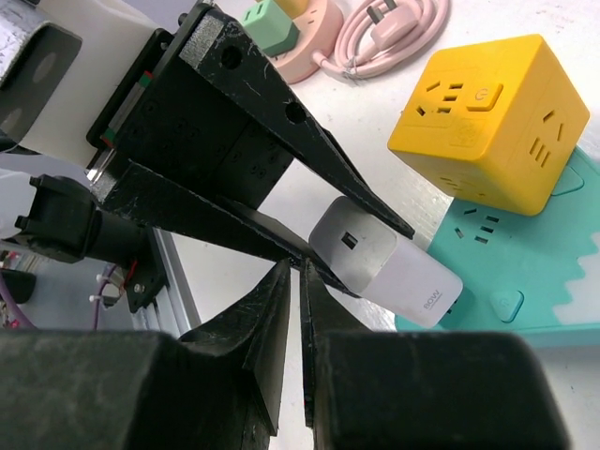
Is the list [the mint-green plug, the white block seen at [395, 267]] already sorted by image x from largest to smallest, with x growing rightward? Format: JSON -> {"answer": "no"}
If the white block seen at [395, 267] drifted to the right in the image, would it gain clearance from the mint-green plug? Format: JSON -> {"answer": "yes"}
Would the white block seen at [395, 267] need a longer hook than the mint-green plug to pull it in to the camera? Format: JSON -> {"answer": "no"}
